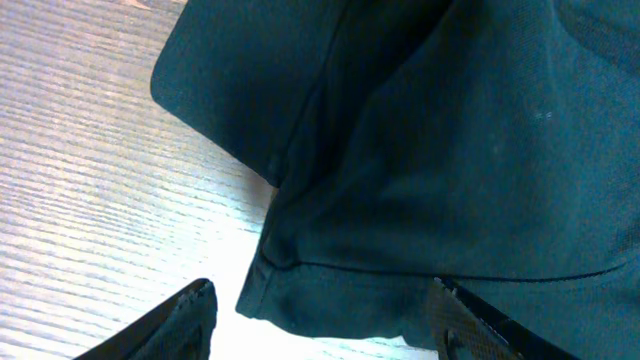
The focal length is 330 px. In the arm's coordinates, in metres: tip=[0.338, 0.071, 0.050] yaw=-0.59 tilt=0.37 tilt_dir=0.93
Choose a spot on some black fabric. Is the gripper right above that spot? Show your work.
Black fabric: at (445, 144)
Spot straight below the gripper: (318, 244)
Error right in the picture ~ 0.055 m
Error up in the picture ~ 0.045 m
Picture right, in the arm's axes = (cos(yaw), sin(yaw)) = (cos(-0.59), sin(-0.59)) = (0.831, -0.556)
Picture up, in the arm's axes = (-sin(yaw), cos(yaw)) = (0.556, 0.831)
Move = error right * picture right + error up * picture up = 0.055 * (0.831, -0.556) + 0.045 * (0.556, 0.831) = (0.071, 0.007) m
Target = tip + move = (0.338, 0.071) + (0.071, 0.007) = (0.409, 0.078) m
Distance to move = sqrt(0.071**2 + 0.007**2) = 0.071 m
Lined up (within 0.02 m)? 0.071 >= 0.02, so no
